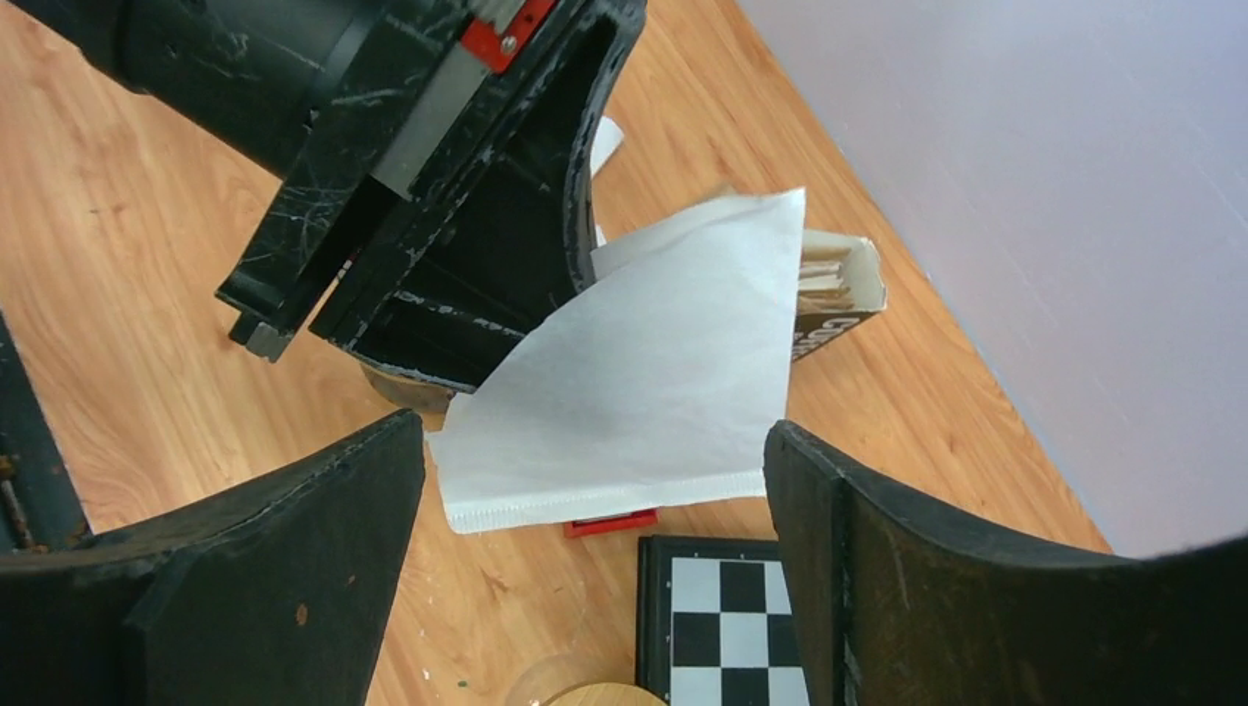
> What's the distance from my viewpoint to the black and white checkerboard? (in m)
0.44
